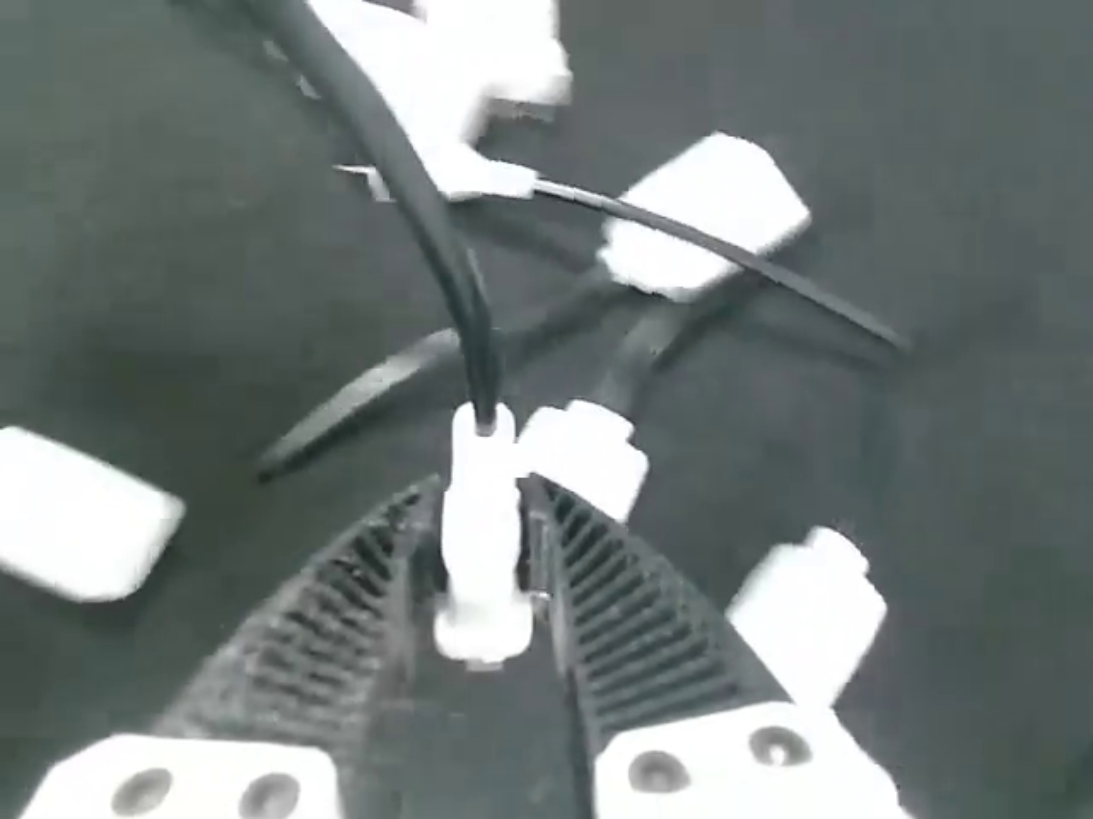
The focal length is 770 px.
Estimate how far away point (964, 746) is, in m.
0.229
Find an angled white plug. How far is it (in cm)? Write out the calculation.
Pixel: (86, 529)
Edge pixels: (42, 585), (96, 460)
Apparent size = √((96 − 42)² + (585 − 460)²) = 136 px
True size ≈ 3.6 cm
Distance from the camera = focal length × true size / apparent size = 770 × 3.6 / 136 = 20.4 cm
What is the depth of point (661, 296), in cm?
25.3
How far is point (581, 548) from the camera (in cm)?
11.3
